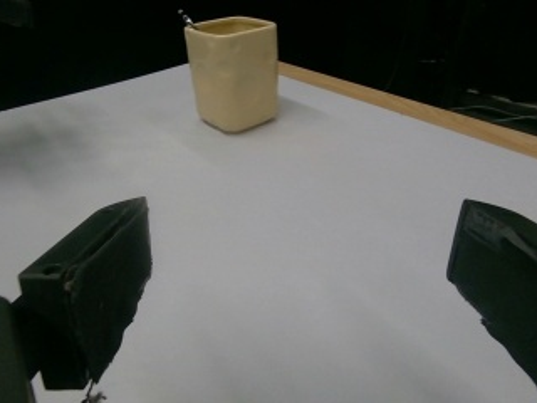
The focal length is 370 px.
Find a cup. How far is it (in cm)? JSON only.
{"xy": [234, 71], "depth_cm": 37.9}
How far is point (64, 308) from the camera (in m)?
0.062
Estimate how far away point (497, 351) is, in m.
0.200
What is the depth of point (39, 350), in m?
0.066
